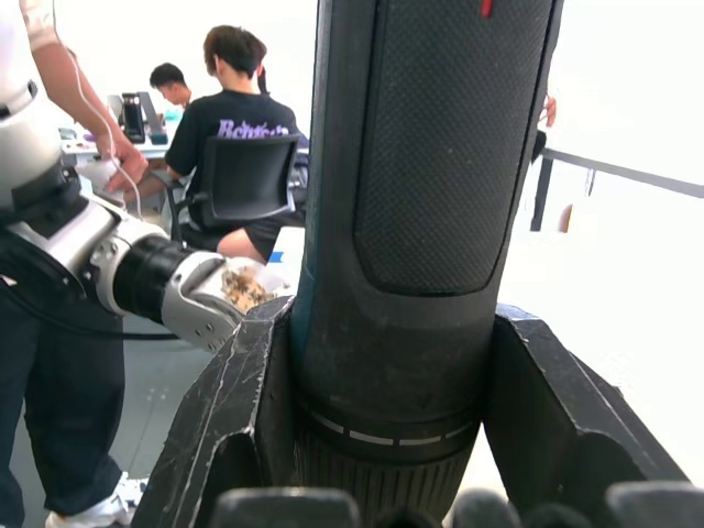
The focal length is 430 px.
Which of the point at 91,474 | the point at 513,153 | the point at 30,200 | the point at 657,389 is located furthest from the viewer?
the point at 91,474

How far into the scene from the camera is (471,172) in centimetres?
6.1

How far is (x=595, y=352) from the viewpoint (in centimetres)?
38.0

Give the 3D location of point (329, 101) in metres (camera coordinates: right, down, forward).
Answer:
(-0.003, -0.023, 0.062)

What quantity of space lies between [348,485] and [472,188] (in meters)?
0.059

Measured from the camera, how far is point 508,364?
7.4 centimetres

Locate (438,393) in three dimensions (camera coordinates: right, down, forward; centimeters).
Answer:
(1.5, 2.3, 7.4)

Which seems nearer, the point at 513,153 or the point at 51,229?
the point at 513,153

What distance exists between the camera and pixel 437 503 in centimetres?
8.4

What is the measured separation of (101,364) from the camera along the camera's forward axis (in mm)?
794

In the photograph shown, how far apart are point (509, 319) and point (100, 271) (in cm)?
26.8

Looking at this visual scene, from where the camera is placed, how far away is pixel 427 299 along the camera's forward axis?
67 mm

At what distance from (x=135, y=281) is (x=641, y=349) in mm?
424

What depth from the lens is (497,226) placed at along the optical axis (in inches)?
2.59

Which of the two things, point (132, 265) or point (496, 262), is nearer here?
point (496, 262)

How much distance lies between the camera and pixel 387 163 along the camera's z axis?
61 millimetres

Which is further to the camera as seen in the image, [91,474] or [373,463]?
[91,474]

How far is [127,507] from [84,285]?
2.968 feet

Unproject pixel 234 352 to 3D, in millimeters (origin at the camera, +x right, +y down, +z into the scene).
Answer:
(-19, 15, 70)

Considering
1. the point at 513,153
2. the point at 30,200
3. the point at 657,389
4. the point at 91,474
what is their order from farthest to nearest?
1. the point at 91,474
2. the point at 657,389
3. the point at 30,200
4. the point at 513,153

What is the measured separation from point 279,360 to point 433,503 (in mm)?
43

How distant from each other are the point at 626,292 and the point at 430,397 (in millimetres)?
543

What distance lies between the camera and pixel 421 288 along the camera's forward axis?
66 millimetres
